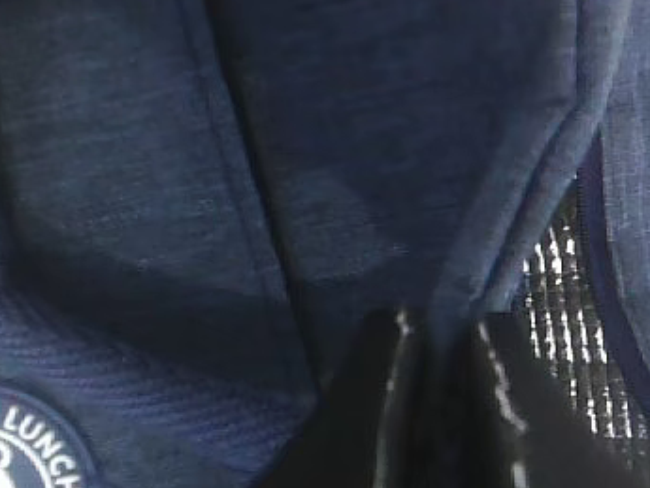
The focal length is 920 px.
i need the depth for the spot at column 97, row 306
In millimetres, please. Roughly 143 millimetres
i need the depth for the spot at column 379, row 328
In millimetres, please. Roughly 111 millimetres
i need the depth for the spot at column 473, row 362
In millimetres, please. Roughly 103 millimetres
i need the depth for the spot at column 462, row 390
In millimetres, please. Roughly 105 millimetres
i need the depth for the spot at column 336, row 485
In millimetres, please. Roughly 82 millimetres
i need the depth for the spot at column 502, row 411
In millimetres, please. Roughly 91 millimetres
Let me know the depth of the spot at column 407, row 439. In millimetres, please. Roughly 99 millimetres
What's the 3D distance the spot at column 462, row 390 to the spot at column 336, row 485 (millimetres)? Roughly 28 millimetres
